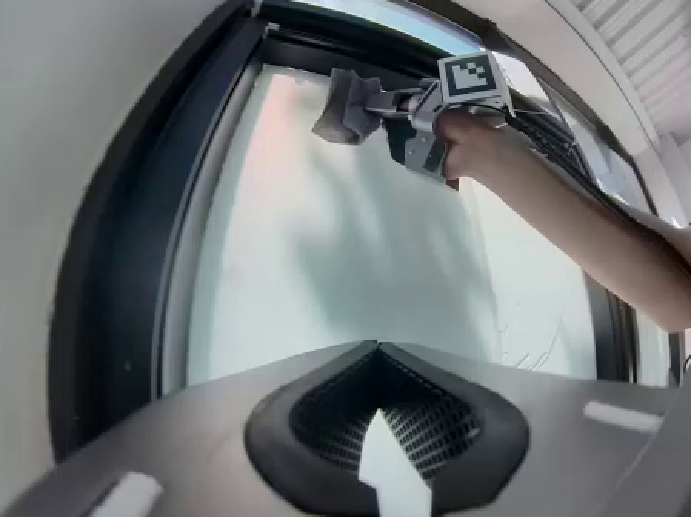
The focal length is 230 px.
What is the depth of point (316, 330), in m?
0.240
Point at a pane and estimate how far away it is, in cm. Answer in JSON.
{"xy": [447, 31], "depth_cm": 88.4}
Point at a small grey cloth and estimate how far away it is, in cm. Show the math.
Position in the image: (343, 123)
Edge pixels: (326, 101), (379, 118)
Apparent size = sqrt((379 - 326)^2 + (118 - 101)^2) = 56 px
Actual size: about 7.9 cm
Depth = focal length * actual size / apparent size = 230 * 7.9 / 56 = 32.4 cm
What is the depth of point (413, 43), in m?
0.361
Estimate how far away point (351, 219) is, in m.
0.309
